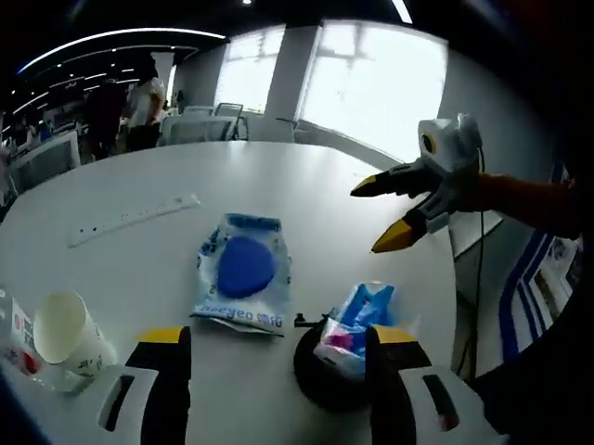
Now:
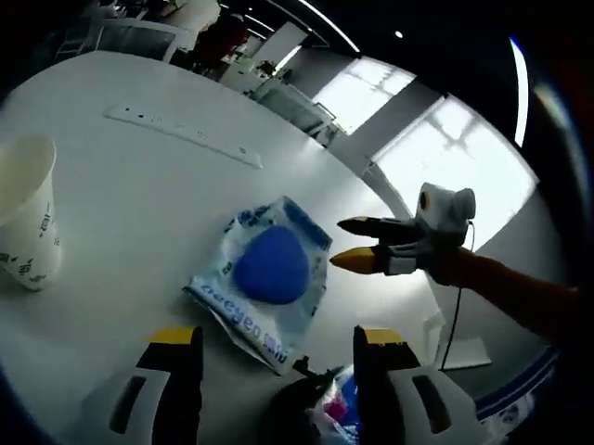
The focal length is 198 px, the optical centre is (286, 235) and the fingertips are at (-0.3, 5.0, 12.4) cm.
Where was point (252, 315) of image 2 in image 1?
[242, 308]
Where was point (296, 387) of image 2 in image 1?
[305, 338]
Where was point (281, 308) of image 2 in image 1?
[263, 291]
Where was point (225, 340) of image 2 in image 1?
[237, 333]
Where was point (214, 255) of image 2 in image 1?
[199, 286]
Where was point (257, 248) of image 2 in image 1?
[226, 263]
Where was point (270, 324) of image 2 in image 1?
[259, 306]
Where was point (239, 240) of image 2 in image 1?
[211, 266]
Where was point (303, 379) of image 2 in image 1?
[309, 330]
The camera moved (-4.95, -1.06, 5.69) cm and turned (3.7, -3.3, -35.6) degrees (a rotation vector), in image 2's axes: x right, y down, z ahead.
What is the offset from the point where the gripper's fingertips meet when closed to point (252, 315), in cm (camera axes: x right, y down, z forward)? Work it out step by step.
In image 1: (242, 308)
Lens distortion: too large to triangulate
Depth ≈ 15.0 cm
Right of the camera ≈ -2.8 cm
Down from the camera ≈ 6.5 cm
Offset = (right, down, depth) - fingertips = (-2.8, 6.5, 15.0) - (-0.3, 5.0, 12.4) = (-2.5, 1.5, 2.6) cm
Would the fingertips close on that exact spot? no
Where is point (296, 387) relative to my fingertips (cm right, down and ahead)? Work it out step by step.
In image 1: (305, 338)
Lens distortion: too large to triangulate
Depth ≈ 13.4 cm
Right of the camera ≈ 0.9 cm
Down from the camera ≈ 13.1 cm
Offset = (right, down, depth) - fingertips = (0.9, 13.1, 13.4) - (-0.3, 5.0, 12.4) = (1.2, 8.1, 1.0) cm
Would the fingertips close on that exact spot? no
